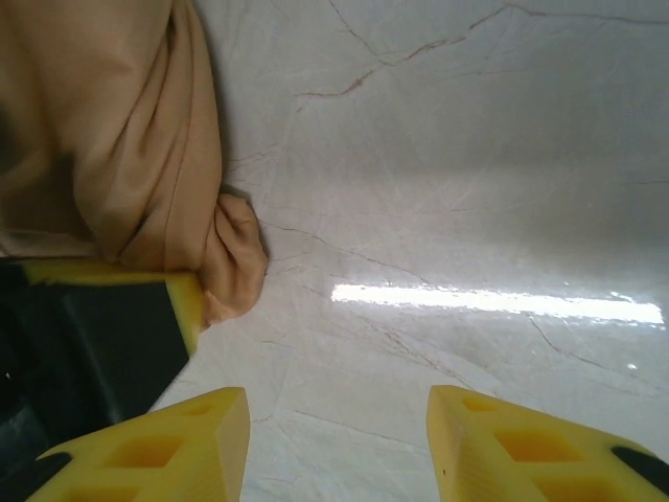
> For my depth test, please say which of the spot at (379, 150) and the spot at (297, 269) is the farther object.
spot at (297, 269)
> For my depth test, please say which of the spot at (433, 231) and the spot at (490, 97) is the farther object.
spot at (433, 231)
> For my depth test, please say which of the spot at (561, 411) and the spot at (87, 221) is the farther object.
spot at (87, 221)
